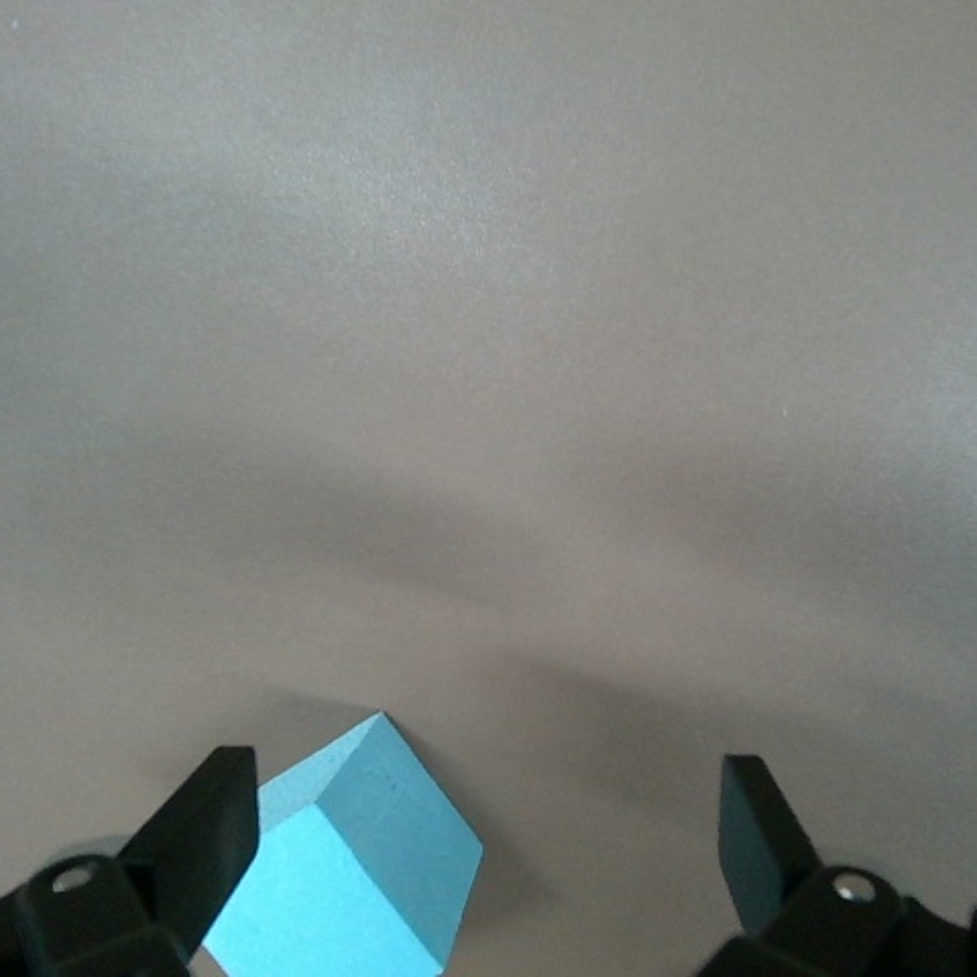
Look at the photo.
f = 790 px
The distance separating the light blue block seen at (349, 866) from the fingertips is 7.9 centimeters.
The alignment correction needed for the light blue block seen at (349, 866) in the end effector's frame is 4.3 centimeters to the left and 4.4 centimeters down.
